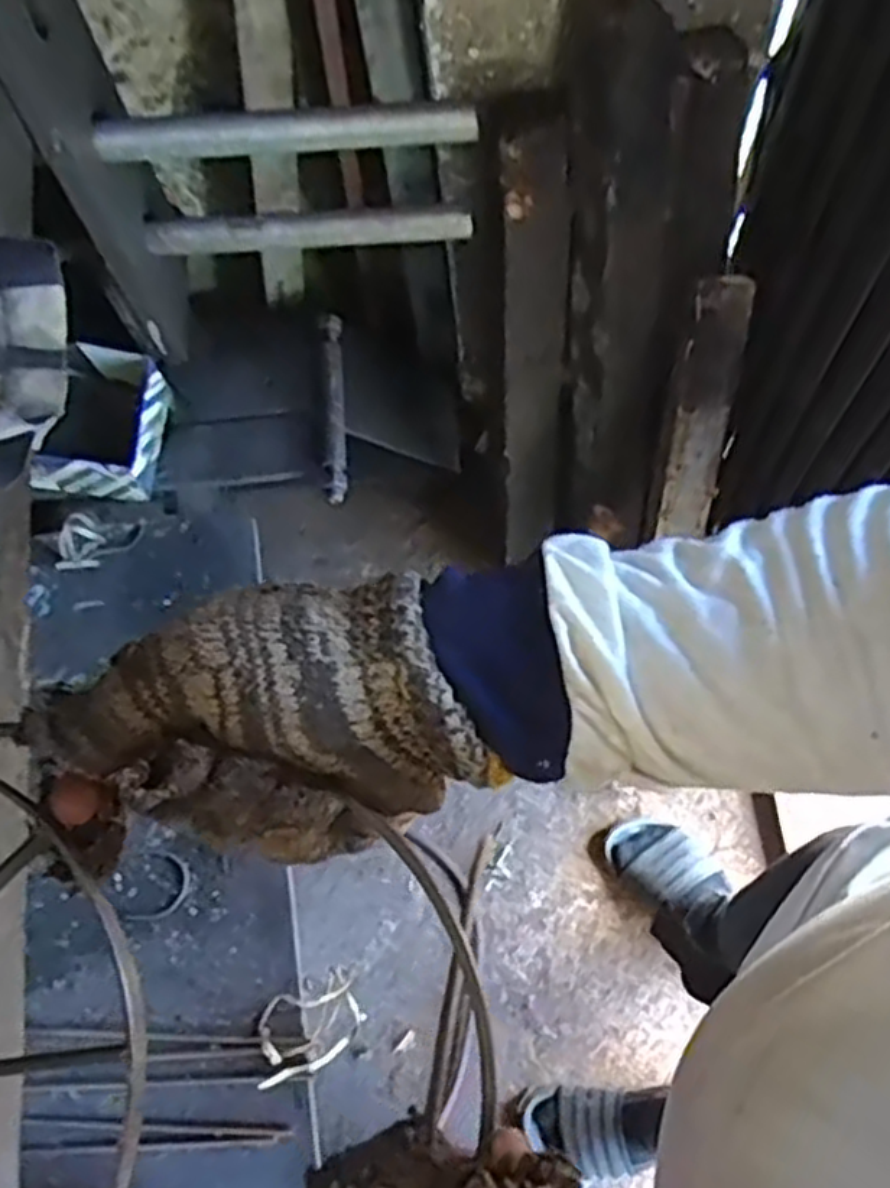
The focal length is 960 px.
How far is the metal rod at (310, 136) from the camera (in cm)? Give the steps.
Endpoints: (92, 144), (477, 122)
Real size ≈ 27.0 cm
Size in pixels = √((477 - 92)² + (144 - 122)²) = 386 px
Distance from the camera = focal length × real size / size in pixels = 960 × 27.0 / 386 = 67.2 cm
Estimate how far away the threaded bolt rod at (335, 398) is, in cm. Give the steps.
Endpoints: (330, 313), (336, 505)
Real size ≈ 19.8 cm
Size in pixels = √((336 - 330)² + (505 - 313)²) = 192 px
Distance from the camera = focal length × real size / size in pixels = 960 × 19.8 / 192 = 99.0 cm
